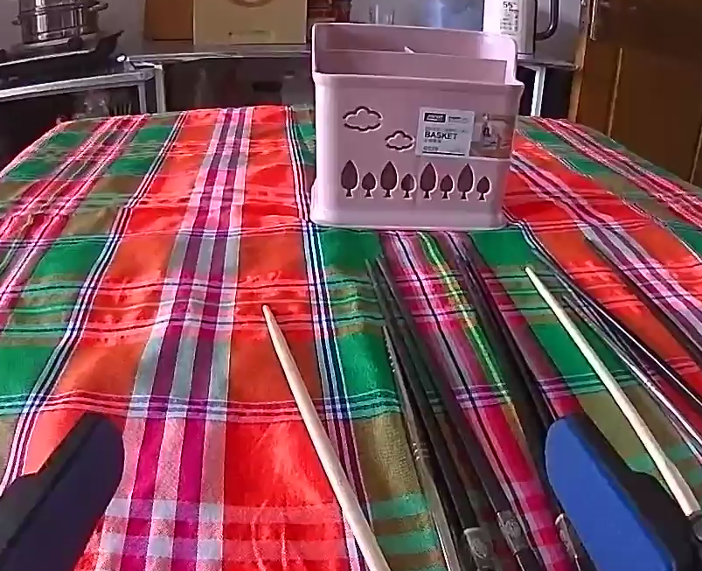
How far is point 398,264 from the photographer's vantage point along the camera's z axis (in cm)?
33.8

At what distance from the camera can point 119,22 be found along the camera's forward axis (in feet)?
4.740

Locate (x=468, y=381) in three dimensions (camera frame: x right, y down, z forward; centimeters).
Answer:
(5.5, 4.5, 24.6)

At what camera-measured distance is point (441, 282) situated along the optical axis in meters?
0.321

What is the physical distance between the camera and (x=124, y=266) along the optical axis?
1.044 feet

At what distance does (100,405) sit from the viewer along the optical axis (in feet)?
0.701

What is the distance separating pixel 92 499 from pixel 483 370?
201 millimetres

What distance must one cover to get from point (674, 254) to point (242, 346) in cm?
32.6

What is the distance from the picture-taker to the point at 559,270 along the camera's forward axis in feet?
1.113

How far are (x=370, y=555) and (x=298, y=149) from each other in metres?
0.443

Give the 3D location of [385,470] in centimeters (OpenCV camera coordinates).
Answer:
(1.4, 7.2, 19.9)

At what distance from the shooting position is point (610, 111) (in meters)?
1.431

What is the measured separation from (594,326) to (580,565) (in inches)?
6.23

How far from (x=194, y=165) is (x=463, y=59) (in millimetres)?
263

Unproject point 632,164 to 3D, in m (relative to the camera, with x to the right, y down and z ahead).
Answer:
(0.336, -0.140, 0.567)

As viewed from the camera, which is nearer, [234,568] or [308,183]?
[234,568]

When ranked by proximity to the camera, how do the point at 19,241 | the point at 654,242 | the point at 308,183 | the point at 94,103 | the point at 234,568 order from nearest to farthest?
1. the point at 234,568
2. the point at 19,241
3. the point at 654,242
4. the point at 308,183
5. the point at 94,103

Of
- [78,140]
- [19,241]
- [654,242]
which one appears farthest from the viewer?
[78,140]

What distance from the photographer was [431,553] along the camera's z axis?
0.545ft

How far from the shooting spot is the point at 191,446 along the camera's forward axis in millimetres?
201

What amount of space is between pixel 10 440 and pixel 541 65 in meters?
1.430

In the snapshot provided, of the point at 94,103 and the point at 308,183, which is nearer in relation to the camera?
the point at 308,183

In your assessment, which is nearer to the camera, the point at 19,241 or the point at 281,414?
the point at 281,414
